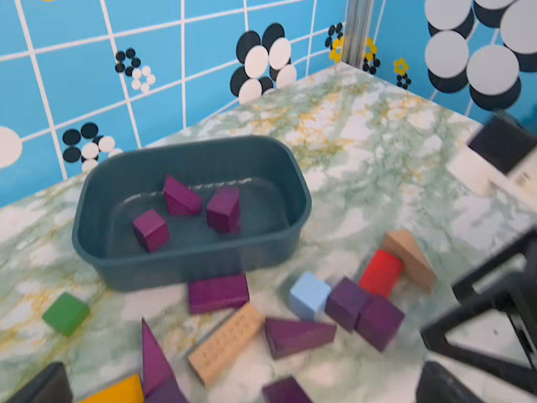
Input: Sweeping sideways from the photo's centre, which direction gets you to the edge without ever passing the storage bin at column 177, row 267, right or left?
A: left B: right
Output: B
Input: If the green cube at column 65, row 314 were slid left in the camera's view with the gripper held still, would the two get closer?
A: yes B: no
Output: B
